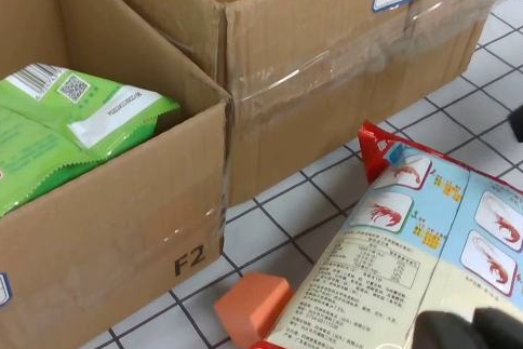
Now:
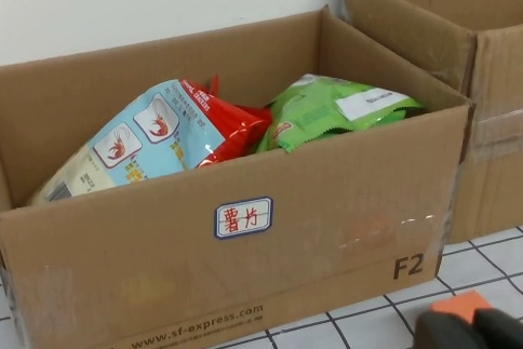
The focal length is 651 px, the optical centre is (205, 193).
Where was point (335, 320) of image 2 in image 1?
[119, 338]
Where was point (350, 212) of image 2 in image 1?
[109, 246]
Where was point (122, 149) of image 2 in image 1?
out of view
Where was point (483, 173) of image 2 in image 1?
[256, 140]
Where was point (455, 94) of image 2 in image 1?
[209, 83]
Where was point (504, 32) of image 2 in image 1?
[255, 2]
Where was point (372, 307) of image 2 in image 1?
[157, 311]
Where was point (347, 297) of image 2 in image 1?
[129, 309]
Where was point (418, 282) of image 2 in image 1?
[204, 266]
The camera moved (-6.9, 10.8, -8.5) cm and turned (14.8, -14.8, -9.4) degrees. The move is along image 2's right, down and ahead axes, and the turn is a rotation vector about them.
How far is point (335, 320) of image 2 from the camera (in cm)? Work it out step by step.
Match in image 1: (119, 338)
Lens distortion: small
Without the rotation = (119, 338) rotated by (-14.8, 14.8, 9.4) degrees = (249, 525)
Shift in y = 525 - 320 = 205 px
Pixels from centre = 525 - 193 = 332 px
Depth = (focal length * move down - pixels from centre * move ahead) / shift = (651 * 10.8 - 332 * (-8.5)) / 205 = (7030.8 - (-2822)) / 205 = 9852.8 / 205 = 48.1 cm
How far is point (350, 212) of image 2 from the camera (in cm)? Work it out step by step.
Match in image 1: (109, 246)
Lens distortion: small
Without the rotation = (109, 246) rotated by (-14.8, 14.8, 9.4) degrees = (256, 419)
Shift in y = 419 - 212 = 207 px
Pixels from centre = 419 - 193 = 226 px
Depth = (focal length * move down - pixels from centre * move ahead) / shift = (651 * 10.8 - 226 * (-8.5)) / 207 = (7030.8 - (-1921)) / 207 = 8951.8 / 207 = 43.2 cm
